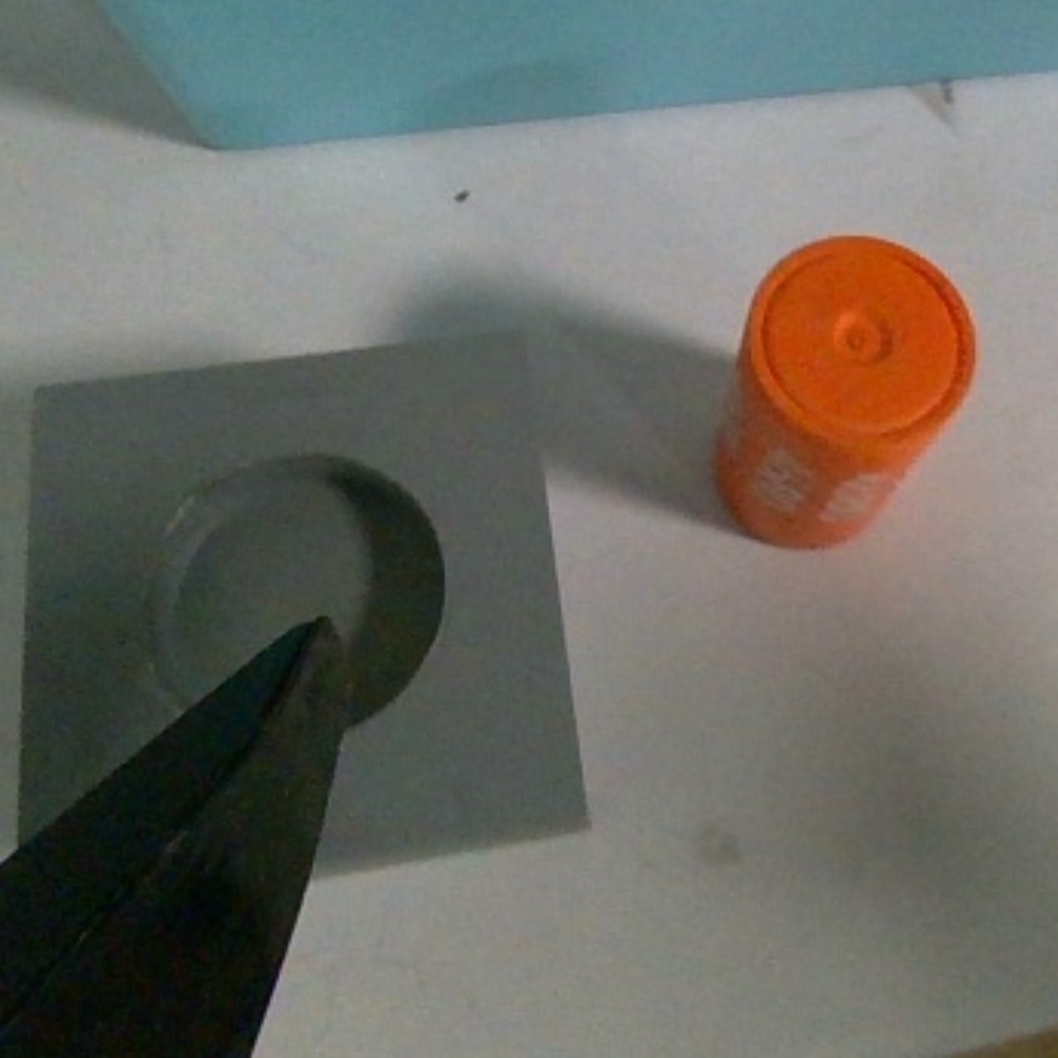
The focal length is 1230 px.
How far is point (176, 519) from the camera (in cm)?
21.3
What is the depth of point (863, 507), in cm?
26.3
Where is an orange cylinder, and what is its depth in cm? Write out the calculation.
Position in the image: (860, 351)
Edge pixels: (738, 369), (946, 421)
Apparent size = √((946 - 738)² + (421 - 369)²) = 214 px
Physical size ≈ 4.0 cm
Distance = focal length · physical size / apparent size = 1230 · 4.0 / 214 = 23.0 cm
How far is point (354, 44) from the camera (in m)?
0.282
